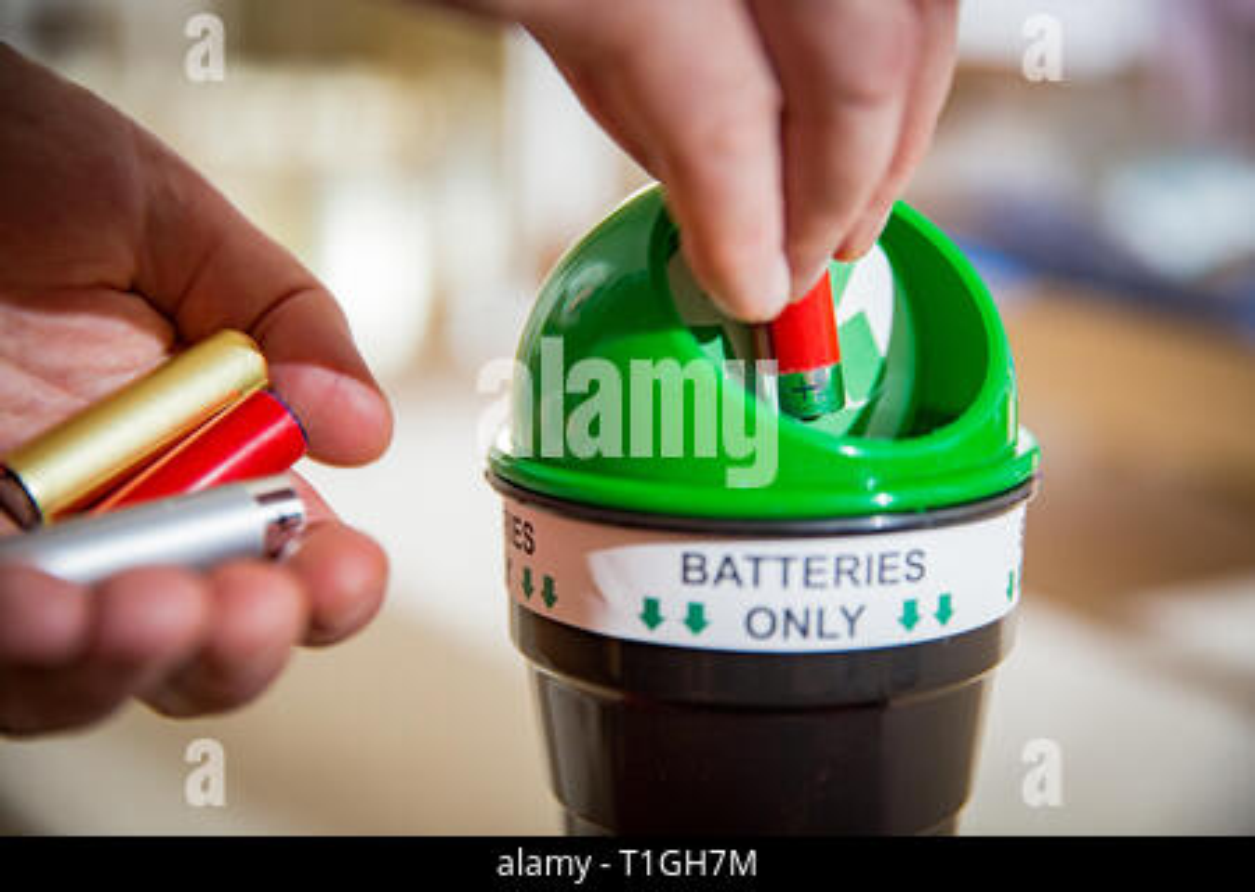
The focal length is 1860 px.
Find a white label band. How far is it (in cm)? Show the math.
Pixel: (762, 581)
Edges: (506, 575), (1019, 586)
Size in the image = sqrt((1019 - 506)**2 + (586 - 575)**2) = 513 px
Physical size ~ 9.8 cm
Depth = focal length * physical size / size in the image = 1860 * 9.8 / 513 = 35.5 cm
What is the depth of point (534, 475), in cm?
37.0
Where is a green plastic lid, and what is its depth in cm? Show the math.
Pixel: (723, 422)
Edges: (517, 377), (1013, 400)
Size in the image = sqrt((1013 - 517)**2 + (400 - 377)**2) = 497 px
Physical size ~ 9.7 cm
Depth = focal length * physical size / size in the image = 1860 * 9.7 / 497 = 36.3 cm
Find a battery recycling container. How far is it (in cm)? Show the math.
Pixel: (762, 544)
Edges: (656, 188), (779, 829)
Size in the image = sqrt((779 - 656)**2 + (829 - 188)**2) = 653 px
Physical size ~ 12.7 cm
Depth = focal length * physical size / size in the image = 1860 * 12.7 / 653 = 36.2 cm
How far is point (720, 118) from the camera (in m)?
0.320
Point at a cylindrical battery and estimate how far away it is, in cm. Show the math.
Pixel: (218, 452)
Edges: (93, 508), (297, 422)
Size in the image = sqrt((297 - 93)**2 + (508 - 422)**2) = 221 px
Physical size ~ 4.5 cm
Depth = focal length * physical size / size in the image = 1860 * 4.5 / 221 = 37.9 cm
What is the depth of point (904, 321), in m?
0.392
